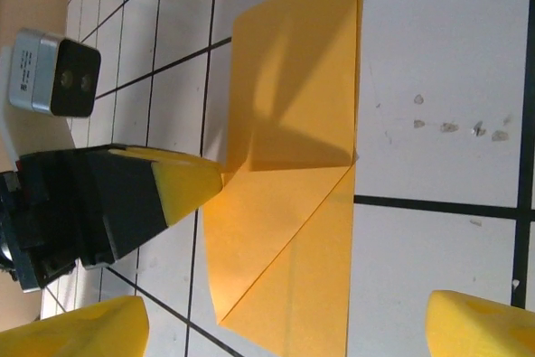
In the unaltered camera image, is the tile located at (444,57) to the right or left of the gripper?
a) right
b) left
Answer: a)
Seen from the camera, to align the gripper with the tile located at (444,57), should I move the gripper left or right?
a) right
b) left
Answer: a)
